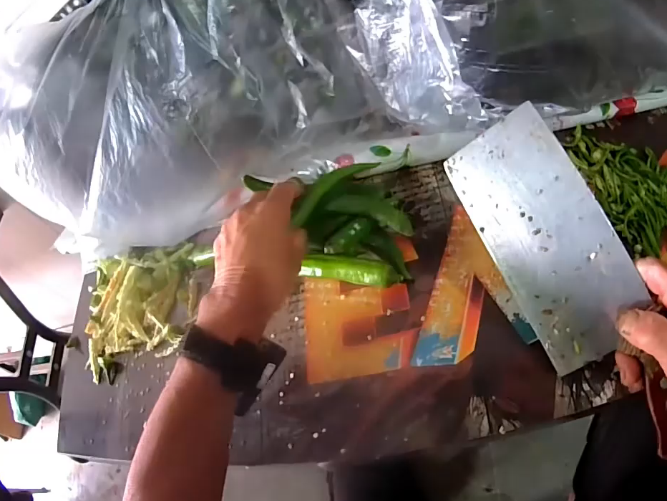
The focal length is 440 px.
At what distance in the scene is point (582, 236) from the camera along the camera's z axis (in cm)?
25.7

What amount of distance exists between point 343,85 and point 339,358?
27.5cm

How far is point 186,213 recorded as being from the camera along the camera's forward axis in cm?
48.2

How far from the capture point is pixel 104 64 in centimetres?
32.5

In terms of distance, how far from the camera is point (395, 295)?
373 millimetres

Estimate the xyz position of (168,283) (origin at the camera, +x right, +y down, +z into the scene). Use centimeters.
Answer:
(-19.4, 4.0, 49.2)

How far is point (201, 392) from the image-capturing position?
275mm

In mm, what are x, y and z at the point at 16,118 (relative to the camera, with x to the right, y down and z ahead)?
(-303, -117, 322)

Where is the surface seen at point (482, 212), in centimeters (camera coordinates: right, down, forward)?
(10.5, -2.6, 29.7)

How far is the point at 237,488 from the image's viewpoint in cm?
108.8

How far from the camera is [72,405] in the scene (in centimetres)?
47.3

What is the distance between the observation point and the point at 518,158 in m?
0.277

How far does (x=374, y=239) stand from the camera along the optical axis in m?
0.402

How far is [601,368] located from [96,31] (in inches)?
19.70

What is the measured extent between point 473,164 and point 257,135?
0.846 ft

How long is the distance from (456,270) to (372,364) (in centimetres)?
10.6

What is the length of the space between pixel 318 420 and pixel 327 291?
0.120 metres
